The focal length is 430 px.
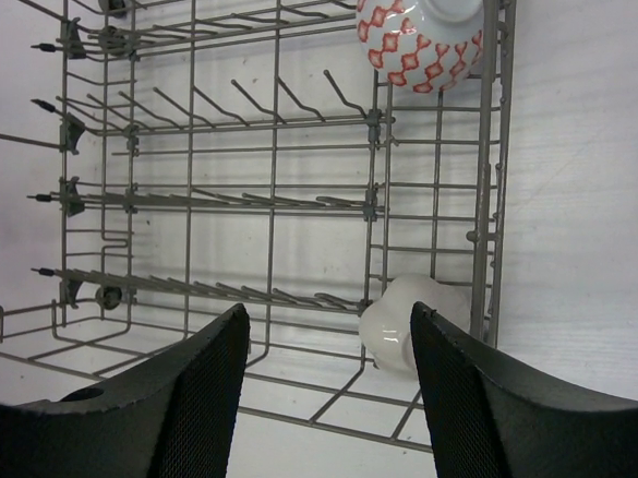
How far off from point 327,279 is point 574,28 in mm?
331

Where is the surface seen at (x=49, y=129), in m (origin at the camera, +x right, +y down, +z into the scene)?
(-0.387, -0.157, 0.630)

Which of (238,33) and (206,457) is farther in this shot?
(238,33)

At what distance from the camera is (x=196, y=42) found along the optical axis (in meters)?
0.521

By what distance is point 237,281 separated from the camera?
0.515 metres

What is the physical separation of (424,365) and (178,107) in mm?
445

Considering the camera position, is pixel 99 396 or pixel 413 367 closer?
pixel 99 396

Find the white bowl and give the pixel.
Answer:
[402, 325]

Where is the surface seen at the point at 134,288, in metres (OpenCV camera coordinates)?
(-0.238, 0.065, 0.561)

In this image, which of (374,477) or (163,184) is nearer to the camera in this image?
(374,477)

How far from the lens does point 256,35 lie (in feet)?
1.610

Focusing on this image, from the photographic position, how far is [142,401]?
71 mm

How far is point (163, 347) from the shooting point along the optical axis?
54.3 centimetres

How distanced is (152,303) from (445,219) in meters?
0.387

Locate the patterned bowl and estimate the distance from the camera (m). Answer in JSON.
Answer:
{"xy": [419, 33], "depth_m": 0.317}

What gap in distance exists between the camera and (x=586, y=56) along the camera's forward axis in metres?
0.369

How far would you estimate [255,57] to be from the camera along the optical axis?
492 mm

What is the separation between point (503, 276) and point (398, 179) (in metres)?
0.139

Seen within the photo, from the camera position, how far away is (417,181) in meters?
0.429
